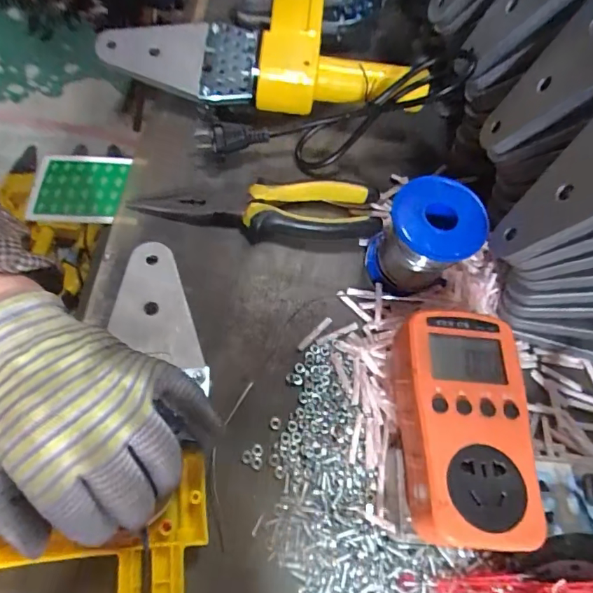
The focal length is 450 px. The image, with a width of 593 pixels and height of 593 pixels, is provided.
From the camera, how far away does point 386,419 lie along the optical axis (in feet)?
0.936

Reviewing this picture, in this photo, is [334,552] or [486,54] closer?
[334,552]

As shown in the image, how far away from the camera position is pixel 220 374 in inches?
11.64

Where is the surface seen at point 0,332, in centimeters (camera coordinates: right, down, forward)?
(-15.0, 1.8, 21.3)

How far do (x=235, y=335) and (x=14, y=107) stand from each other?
1.631 meters

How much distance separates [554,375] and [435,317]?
135mm

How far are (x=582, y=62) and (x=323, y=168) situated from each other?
177 millimetres

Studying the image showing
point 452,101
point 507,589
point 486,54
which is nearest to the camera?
point 507,589

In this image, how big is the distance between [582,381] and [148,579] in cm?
32.2

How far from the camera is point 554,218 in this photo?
9.99 inches

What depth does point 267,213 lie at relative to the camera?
32.9 centimetres

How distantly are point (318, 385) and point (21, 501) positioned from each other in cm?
18.2

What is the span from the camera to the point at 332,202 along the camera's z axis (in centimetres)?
36.4

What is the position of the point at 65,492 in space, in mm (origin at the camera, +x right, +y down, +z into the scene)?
(-102, 86, 186)

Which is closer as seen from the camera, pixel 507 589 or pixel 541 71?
pixel 507 589

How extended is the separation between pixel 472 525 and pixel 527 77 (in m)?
0.265

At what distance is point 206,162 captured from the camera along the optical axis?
1.178ft

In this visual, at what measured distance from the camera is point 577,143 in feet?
0.827

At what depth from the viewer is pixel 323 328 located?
12.73 inches

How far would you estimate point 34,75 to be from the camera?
1.544 metres

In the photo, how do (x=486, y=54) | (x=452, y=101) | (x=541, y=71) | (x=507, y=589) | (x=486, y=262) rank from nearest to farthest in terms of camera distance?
1. (x=507, y=589)
2. (x=541, y=71)
3. (x=486, y=54)
4. (x=486, y=262)
5. (x=452, y=101)

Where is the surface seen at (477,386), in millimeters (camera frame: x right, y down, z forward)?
(99, 50, 254)
